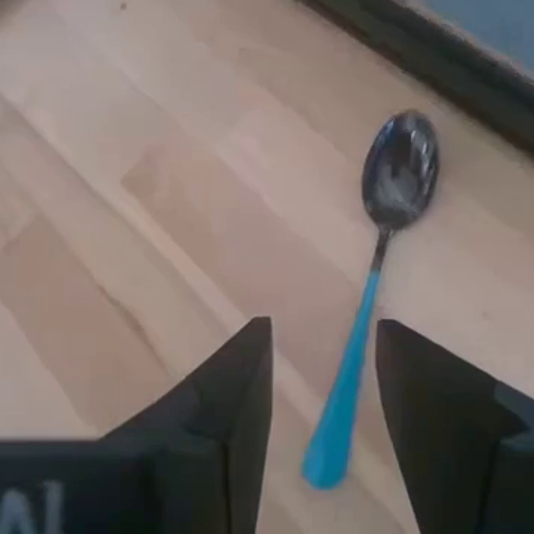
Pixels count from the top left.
Looking at the image, how far left or right of the fingertips is the spoon at (376, 282), in mm? Answer in a sentence. Measured left/right from the fingertips, the spoon at (376, 282) sits 32 millimetres right.
Distance of the spoon at (376, 282) from the lens, in mm? Answer in a sentence. The spoon at (376, 282) lies at roughly 221 millimetres from the camera.
